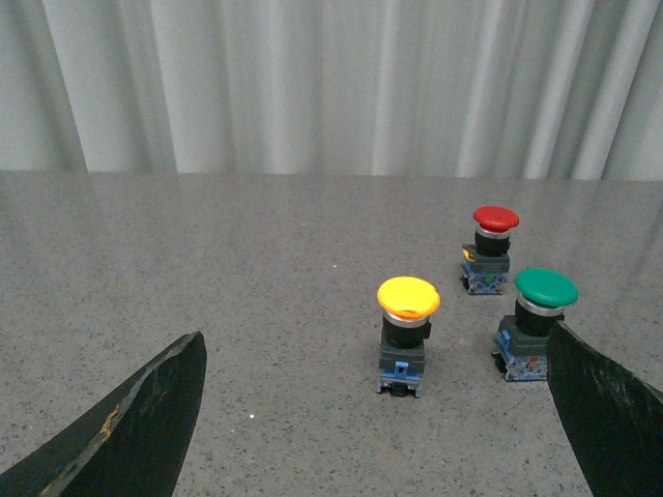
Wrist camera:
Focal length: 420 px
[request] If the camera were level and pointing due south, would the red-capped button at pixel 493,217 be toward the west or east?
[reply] west
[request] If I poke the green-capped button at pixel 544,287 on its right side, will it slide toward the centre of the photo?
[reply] yes
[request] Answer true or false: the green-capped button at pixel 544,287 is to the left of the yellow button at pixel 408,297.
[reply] false
